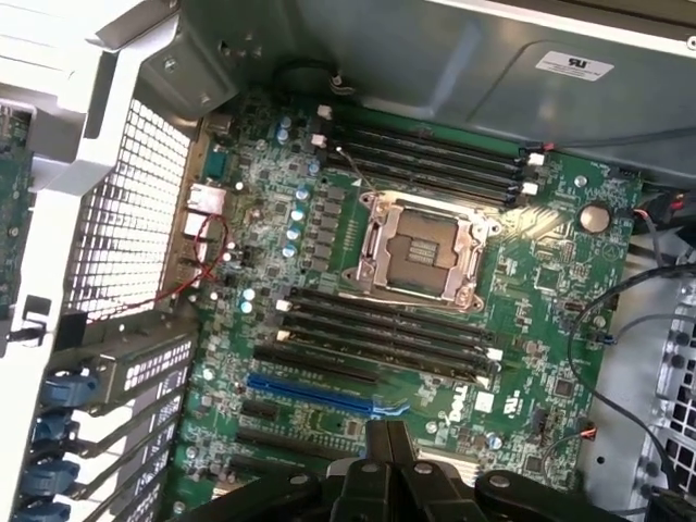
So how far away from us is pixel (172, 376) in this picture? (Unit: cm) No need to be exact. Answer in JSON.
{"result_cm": 28}
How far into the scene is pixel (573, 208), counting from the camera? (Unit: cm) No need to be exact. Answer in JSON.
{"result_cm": 30}
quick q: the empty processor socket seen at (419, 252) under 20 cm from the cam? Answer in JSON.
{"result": false}
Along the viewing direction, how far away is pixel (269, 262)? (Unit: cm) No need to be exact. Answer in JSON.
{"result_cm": 31}
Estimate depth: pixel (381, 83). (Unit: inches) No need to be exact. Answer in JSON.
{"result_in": 11}
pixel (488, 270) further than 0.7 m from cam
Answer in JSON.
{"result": false}
